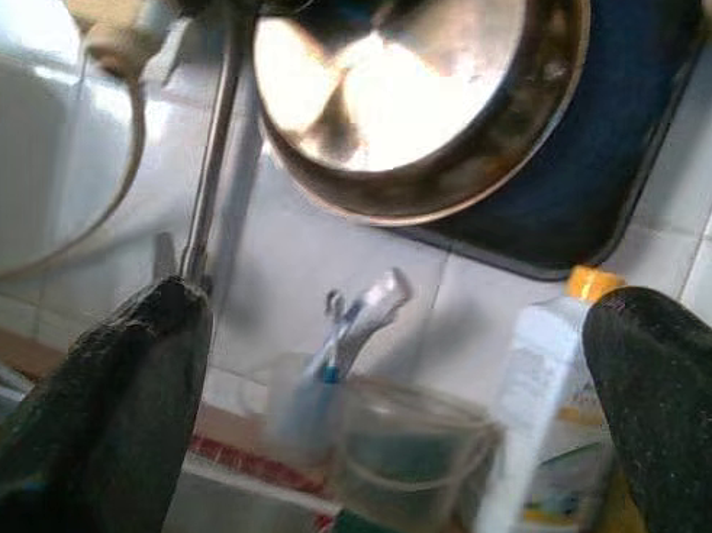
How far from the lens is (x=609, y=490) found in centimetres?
49.5

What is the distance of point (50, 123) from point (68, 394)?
587 mm

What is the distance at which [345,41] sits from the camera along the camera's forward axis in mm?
440

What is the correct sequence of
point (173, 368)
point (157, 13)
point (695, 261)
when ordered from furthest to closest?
point (695, 261)
point (157, 13)
point (173, 368)

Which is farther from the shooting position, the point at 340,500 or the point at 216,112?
the point at 216,112

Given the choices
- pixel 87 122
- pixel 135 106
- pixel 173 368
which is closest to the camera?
pixel 173 368

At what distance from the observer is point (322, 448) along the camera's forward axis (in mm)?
487

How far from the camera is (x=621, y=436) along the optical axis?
9.2 centimetres

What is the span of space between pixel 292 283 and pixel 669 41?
0.35 metres

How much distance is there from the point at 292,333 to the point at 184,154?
193 millimetres

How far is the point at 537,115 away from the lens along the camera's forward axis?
420 mm

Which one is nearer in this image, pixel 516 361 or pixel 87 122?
pixel 516 361

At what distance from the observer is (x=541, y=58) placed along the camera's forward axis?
1.332 feet

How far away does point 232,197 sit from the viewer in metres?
0.54

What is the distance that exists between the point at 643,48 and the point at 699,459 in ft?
1.41

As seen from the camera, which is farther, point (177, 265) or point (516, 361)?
point (177, 265)

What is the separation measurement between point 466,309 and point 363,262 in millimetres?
100

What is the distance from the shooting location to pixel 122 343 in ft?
0.23

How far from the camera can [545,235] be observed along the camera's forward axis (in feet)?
1.51

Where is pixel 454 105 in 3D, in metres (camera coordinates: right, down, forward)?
(0.068, -0.112, 0.414)

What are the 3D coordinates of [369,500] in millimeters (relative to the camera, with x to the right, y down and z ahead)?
(9, 166, 415)

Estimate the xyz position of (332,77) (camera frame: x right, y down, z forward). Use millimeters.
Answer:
(-18, -143, 449)

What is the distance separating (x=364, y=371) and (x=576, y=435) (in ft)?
0.63
